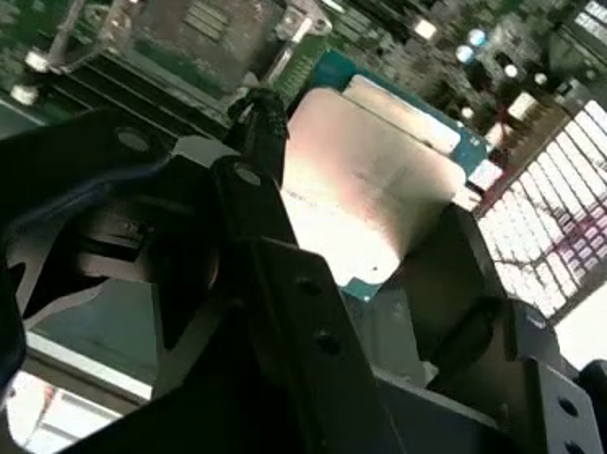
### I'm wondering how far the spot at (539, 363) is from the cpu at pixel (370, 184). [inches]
Approx. 2.5 inches

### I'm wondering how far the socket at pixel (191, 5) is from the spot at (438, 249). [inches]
Approx. 8.2 inches

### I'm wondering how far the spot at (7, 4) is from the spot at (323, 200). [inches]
Approx. 9.5 inches

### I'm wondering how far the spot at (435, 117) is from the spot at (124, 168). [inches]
Approx. 2.9 inches

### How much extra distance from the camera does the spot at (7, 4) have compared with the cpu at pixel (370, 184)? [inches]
Approx. 6.3 inches

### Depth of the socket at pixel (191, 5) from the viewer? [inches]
Approx. 12.1 inches

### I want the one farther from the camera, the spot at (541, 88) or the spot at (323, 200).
The spot at (541, 88)

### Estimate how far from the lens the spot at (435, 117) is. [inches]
Approx. 5.7 inches

